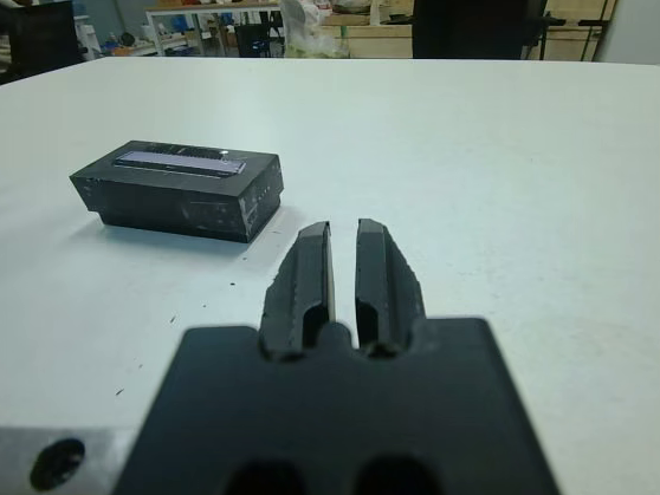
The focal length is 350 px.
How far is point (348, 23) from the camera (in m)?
2.493
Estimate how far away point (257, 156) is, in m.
0.234
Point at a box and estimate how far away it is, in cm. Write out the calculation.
Pixel: (168, 188)
Edge pixels: (71, 178), (279, 200)
Size in the image = sqrt((279 - 71)**2 + (200 - 178)**2) = 209 px
Real size ~ 12.8 cm
Distance from the camera = focal length * real size / size in the image = 350 * 12.8 / 209 = 21.4 cm
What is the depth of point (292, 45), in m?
2.525
